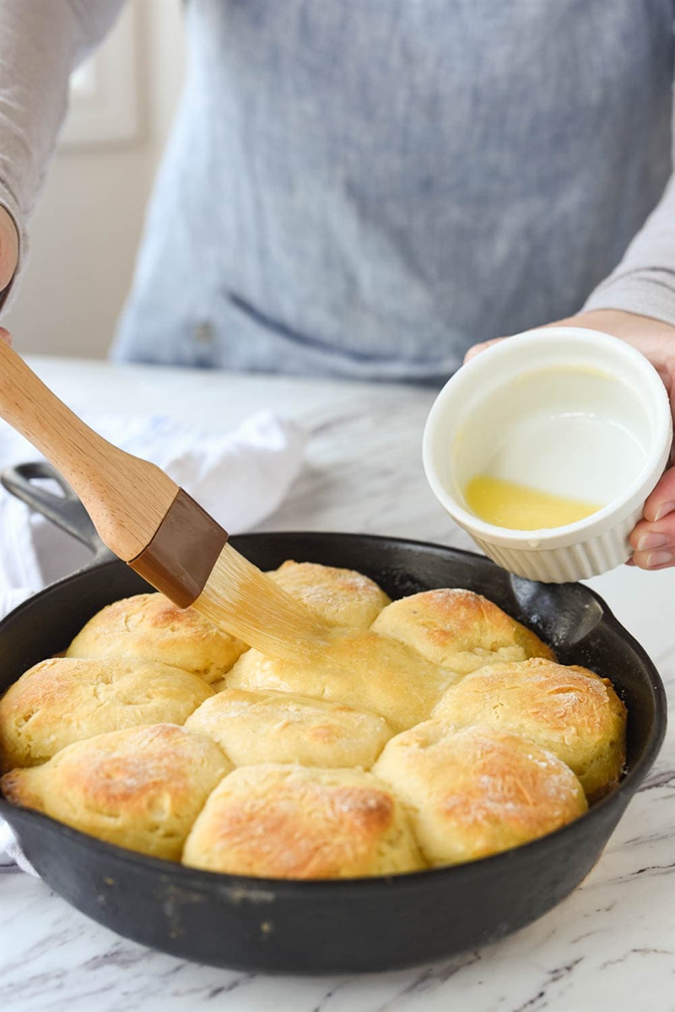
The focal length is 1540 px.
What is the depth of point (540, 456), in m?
0.678
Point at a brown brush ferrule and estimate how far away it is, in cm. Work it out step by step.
Location: (181, 551)
Edge pixels: (166, 596), (198, 503)
Size in the image = √((198 − 166)² + (596 − 503)²) = 98 px
Real size ≈ 3.8 cm
Depth = focal length × real size ÷ size in the image = 1540 × 3.8 ÷ 98 = 59.7 cm
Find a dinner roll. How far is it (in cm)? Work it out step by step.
Location: (303, 826)
Edge pixels: (196, 823), (410, 830)
Size in the image = √((410 − 196)² + (830 − 823)²) = 214 px
Real size ≈ 7.3 cm
Depth = focal length × real size ÷ size in the image = 1540 × 7.3 ÷ 214 = 52.5 cm
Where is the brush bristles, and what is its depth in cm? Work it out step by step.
Location: (257, 609)
Edge pixels: (210, 576), (316, 649)
Size in the image = √((316 − 210)² + (649 − 576)²) = 129 px
Real size ≈ 5.2 cm
Depth = focal length × real size ÷ size in the image = 1540 × 5.2 ÷ 129 = 62.1 cm
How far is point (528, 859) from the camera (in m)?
0.503
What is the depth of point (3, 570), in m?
0.765
